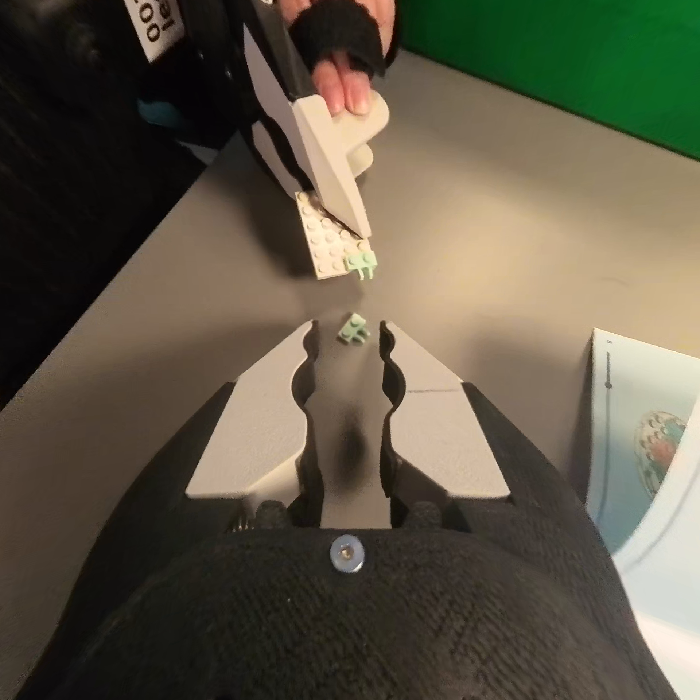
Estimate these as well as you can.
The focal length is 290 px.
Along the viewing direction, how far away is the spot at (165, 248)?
around 7.5in
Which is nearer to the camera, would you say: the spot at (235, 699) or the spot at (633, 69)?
the spot at (235, 699)
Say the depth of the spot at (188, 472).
around 2.7in
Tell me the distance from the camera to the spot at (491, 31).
around 7.4in
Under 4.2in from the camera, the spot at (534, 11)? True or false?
false
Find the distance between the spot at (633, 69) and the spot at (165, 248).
around 11.6in
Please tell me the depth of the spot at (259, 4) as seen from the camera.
around 4.6in
